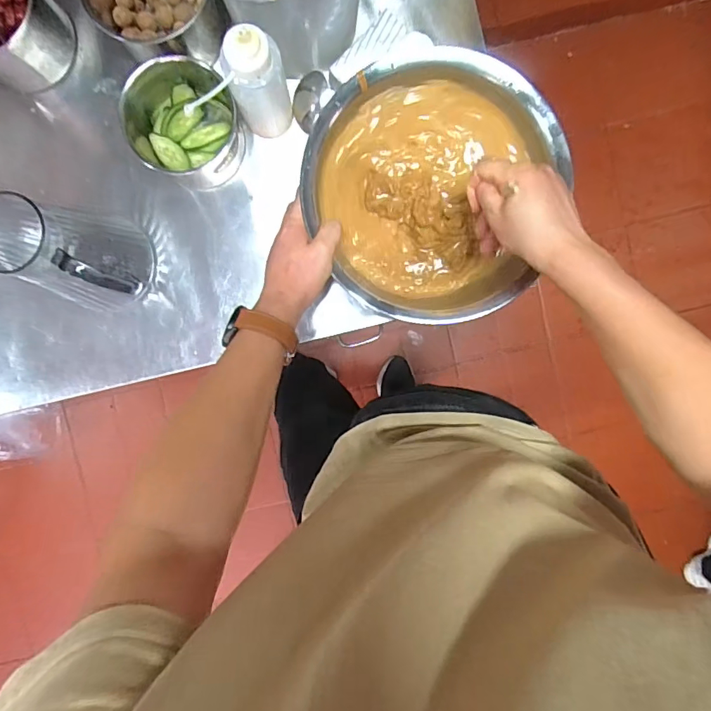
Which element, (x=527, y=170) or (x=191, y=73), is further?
(x=191, y=73)

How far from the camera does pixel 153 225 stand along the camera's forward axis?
2.249 feet

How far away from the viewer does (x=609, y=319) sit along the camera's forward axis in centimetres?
41.0

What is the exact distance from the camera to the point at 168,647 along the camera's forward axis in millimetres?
259

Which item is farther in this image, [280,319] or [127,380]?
[127,380]

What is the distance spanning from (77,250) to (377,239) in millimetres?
378

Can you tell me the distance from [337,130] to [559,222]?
278 millimetres

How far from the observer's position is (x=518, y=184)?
447mm

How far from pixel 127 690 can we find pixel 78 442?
56.57 inches

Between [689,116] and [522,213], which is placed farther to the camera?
[689,116]

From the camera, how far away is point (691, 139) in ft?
4.783

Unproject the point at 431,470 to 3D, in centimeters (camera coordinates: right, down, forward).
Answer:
(6.4, 9.6, 40.0)

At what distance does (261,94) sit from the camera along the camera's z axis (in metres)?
0.549

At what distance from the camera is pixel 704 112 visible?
1.415m

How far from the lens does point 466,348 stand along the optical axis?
1.449 m

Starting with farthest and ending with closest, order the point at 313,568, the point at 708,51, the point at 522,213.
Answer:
1. the point at 708,51
2. the point at 522,213
3. the point at 313,568

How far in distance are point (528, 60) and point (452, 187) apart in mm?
1203

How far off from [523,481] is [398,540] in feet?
0.450

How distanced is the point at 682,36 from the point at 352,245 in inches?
57.02

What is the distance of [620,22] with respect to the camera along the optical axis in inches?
55.57

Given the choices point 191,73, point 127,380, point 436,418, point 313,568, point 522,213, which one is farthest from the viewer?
point 127,380

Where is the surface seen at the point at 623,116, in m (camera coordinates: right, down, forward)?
(0.847, -0.754, 1.510)

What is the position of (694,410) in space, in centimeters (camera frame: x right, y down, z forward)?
(26.0, 4.2, 36.5)
